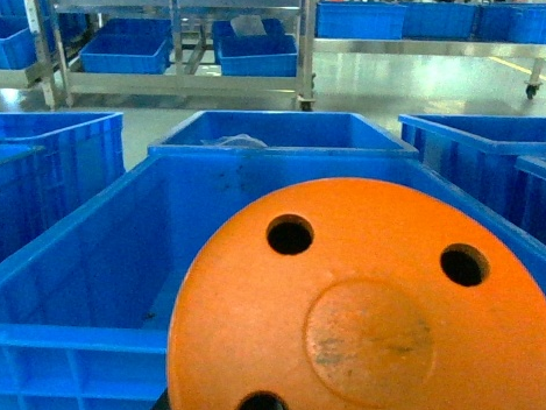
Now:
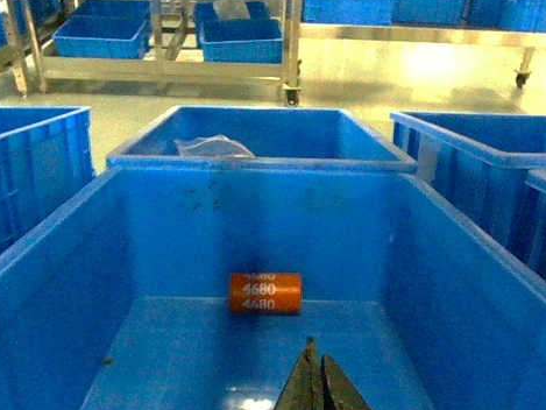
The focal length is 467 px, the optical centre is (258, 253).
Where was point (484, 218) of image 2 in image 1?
[481, 201]
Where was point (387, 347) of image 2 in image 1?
hidden
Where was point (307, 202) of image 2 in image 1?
hidden
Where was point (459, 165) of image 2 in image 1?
[459, 156]
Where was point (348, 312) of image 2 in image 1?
hidden
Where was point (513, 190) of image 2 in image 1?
[506, 174]
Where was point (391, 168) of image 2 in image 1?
[396, 154]
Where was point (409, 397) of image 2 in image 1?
hidden
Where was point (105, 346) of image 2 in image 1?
[148, 303]
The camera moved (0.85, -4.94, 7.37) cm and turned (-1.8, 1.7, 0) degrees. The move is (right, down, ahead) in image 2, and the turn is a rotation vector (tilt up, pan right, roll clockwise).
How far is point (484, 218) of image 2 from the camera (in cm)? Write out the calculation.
Same point in image 1: (481, 201)
Lens distortion: small
Corrected for the turn = (481, 201) rotated by (1.8, -1.7, 0) degrees = (465, 187)
Disparity in y = 187 - 218 = -31 px
Pixels from centre = 187 - 253 = -66 px
Depth = (focal length * move down - pixels from centre * move ahead) / disparity = (467 * (-4.94) - (-66) * 7.37) / (-31) = (-2306.98 - (-486.42)) / (-31) = -1820.56 / (-31) = 58.7 cm
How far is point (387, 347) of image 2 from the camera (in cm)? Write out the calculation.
Same point in image 1: hidden, so can't triangulate
Depth by eye: about 47.7 cm
